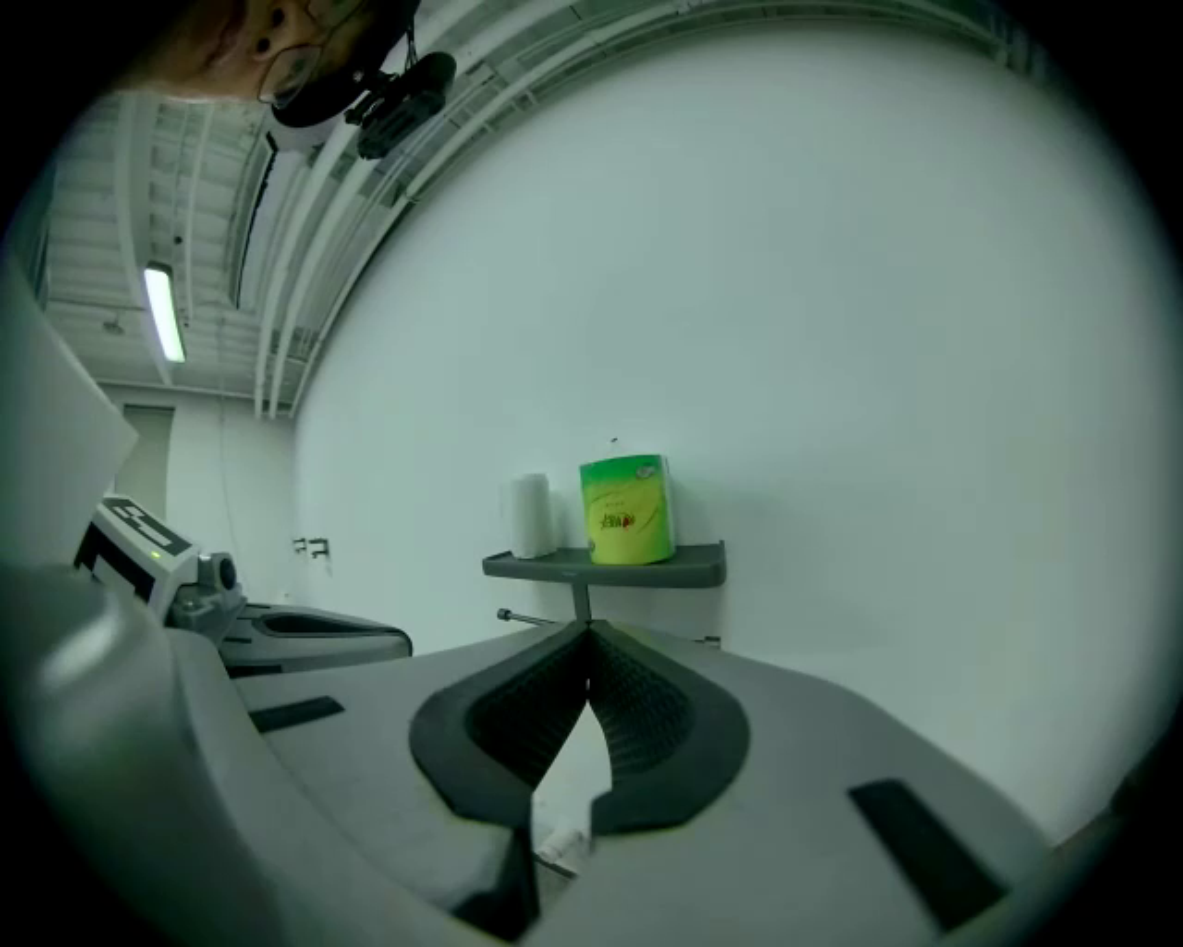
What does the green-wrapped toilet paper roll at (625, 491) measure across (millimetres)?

82

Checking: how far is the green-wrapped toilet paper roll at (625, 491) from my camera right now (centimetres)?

25.4

